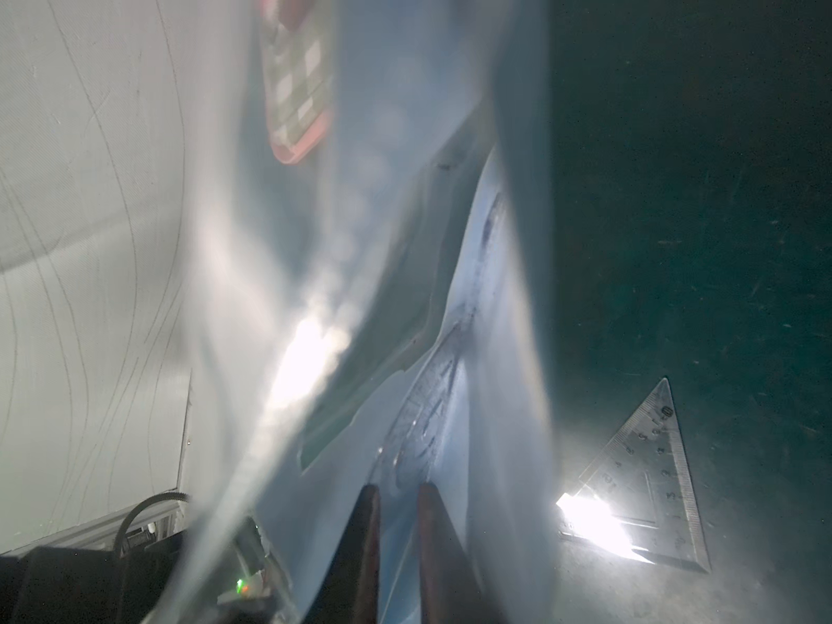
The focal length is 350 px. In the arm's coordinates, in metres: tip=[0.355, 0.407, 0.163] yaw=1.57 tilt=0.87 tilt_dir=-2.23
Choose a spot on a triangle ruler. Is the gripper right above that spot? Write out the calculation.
Triangle ruler: pixel (630, 510)
Spot straight below the gripper: (567, 407)
Gap right in the image ≈ 0.029 m
Gap up in the image ≈ -0.045 m
Image right, in the arm's axes = (cos(yaw), sin(yaw)) = (cos(1.57), sin(1.57)) = (0.001, 1.000)
Image up, in the arm's axes = (-sin(yaw), cos(yaw)) = (-1.000, 0.001)
Move = gap right · image right + gap up · image up = 0.029 · (0.001, 1.000) + (-0.045) · (-1.000, 0.001) = (0.045, 0.029) m
Goal = tip + move = (0.355, 0.407) + (0.045, 0.029) = (0.400, 0.436) m
Length of the move = √(0.045² + 0.029²) = 0.054 m
Lined up (within 0.02 m)? 0.054 ≥ 0.02, so no
